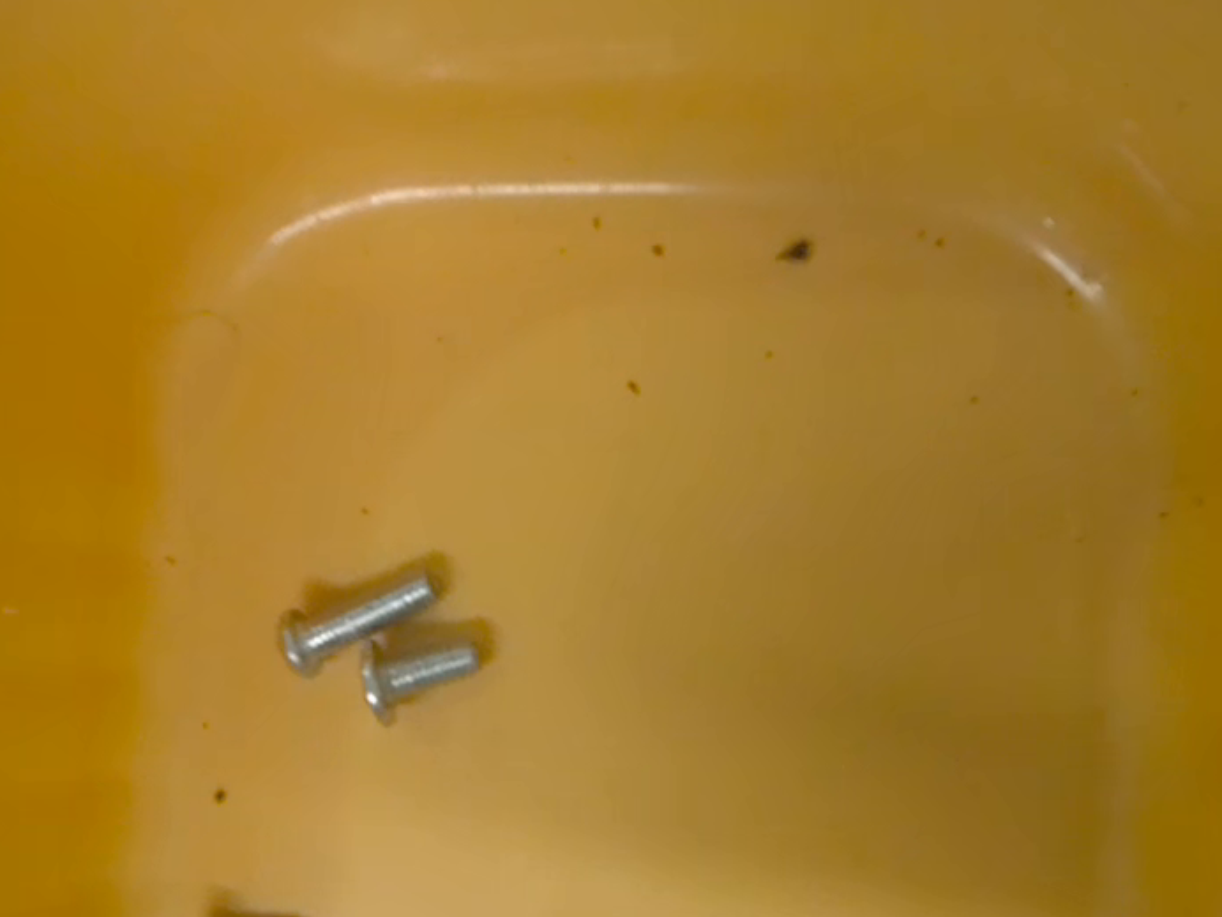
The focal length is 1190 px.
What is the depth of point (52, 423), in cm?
15.9
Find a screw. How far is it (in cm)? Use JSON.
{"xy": [309, 640], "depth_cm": 16.9}
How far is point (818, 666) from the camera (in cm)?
15.6
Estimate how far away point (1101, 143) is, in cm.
13.1
